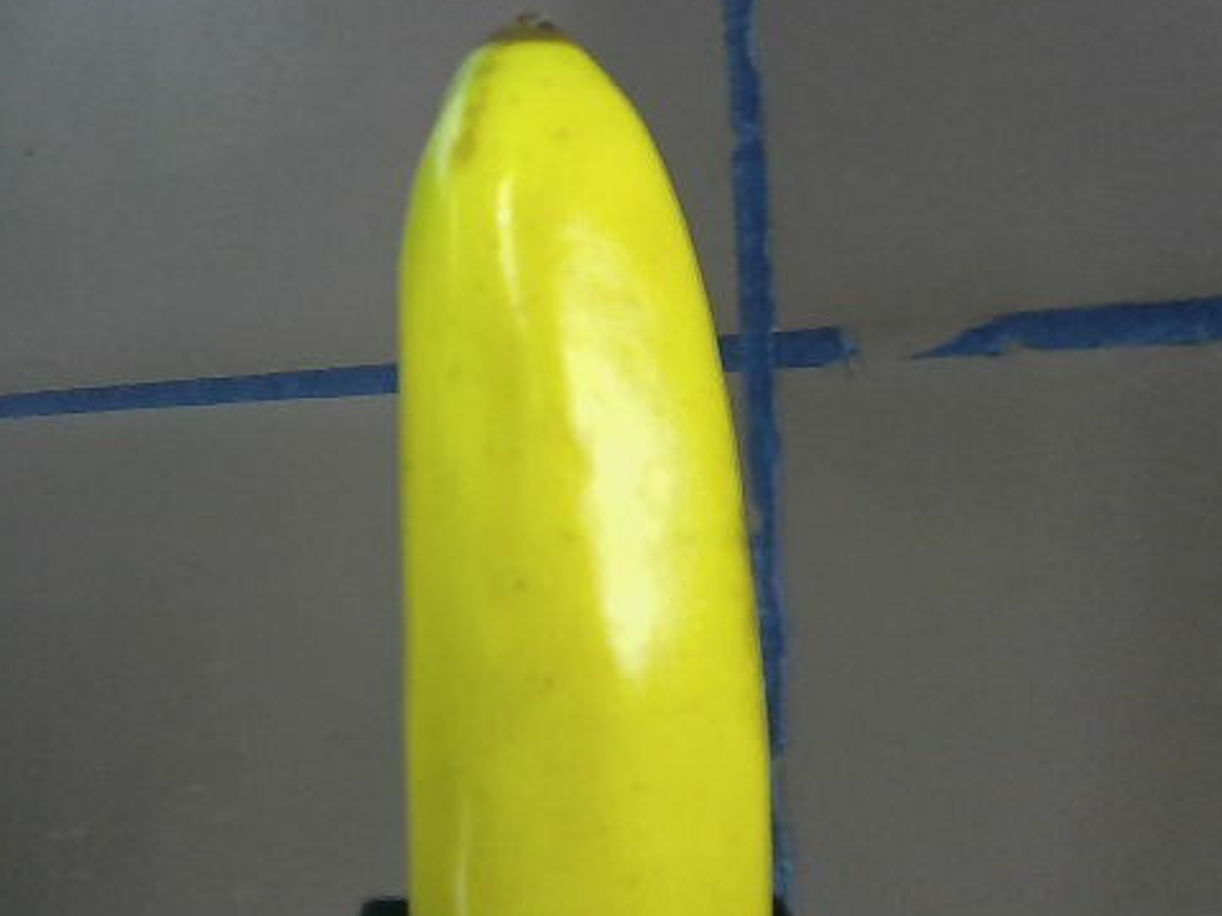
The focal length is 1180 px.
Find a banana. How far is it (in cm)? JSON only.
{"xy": [582, 664], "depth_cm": 11.2}
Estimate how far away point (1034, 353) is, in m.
0.275
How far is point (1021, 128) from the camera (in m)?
0.284
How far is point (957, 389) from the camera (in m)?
0.284
